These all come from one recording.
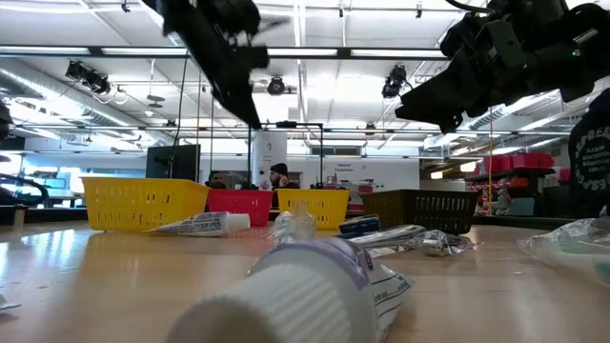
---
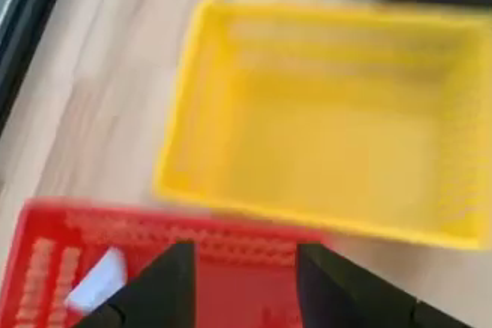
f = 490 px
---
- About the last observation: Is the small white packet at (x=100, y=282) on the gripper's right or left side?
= left
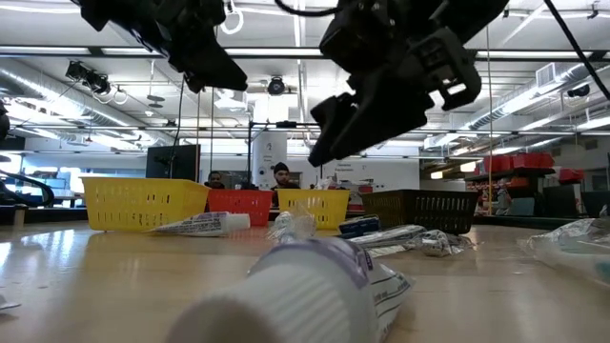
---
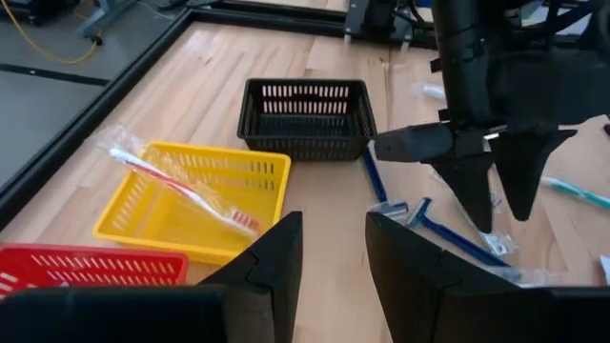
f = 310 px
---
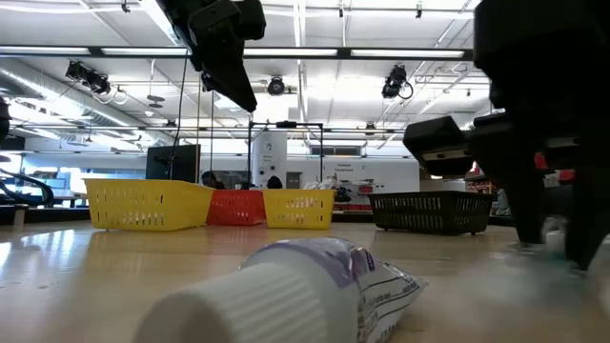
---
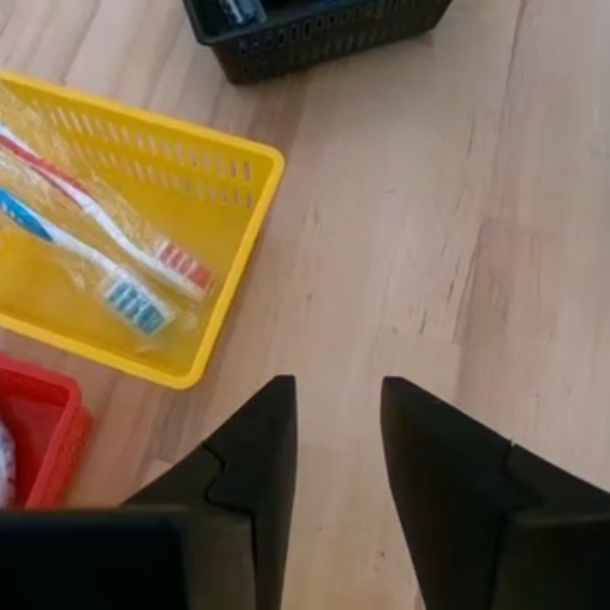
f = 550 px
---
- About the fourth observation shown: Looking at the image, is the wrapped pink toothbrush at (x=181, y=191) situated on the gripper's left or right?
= left
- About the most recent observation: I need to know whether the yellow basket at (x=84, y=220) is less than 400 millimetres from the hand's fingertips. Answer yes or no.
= yes
